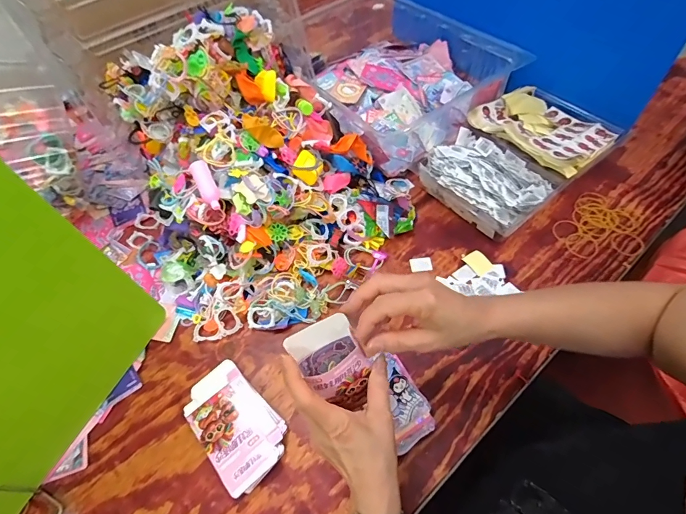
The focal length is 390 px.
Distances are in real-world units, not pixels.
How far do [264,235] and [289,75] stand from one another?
28.3cm

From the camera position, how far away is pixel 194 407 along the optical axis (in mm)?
508

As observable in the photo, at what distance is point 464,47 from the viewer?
0.821m

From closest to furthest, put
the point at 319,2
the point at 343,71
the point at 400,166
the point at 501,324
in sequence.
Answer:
the point at 501,324 < the point at 400,166 < the point at 343,71 < the point at 319,2

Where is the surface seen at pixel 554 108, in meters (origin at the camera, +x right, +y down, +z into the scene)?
(0.389, -0.274, 0.712)

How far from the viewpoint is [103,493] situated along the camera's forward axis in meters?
0.479

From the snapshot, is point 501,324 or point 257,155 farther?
point 257,155

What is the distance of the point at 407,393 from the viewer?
471mm

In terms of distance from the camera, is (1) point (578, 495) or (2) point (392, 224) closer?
(1) point (578, 495)

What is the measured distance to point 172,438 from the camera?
50.7 cm

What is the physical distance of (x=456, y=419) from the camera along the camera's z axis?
1.598 ft

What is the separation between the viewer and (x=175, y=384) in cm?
54.8

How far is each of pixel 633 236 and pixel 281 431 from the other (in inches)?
23.56

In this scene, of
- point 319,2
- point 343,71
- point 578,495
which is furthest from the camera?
point 319,2

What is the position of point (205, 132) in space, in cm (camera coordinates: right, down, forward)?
(-21.5, -19.5, 60.4)

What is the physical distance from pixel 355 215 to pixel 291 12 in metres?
0.331

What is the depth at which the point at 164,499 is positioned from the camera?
47.1 cm

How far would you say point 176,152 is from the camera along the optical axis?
0.615 metres

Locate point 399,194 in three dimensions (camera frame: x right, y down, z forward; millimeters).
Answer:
(99, -110, 681)

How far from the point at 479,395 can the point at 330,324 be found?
0.256 meters

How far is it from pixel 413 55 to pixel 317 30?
0.314 metres

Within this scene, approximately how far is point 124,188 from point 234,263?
349 mm
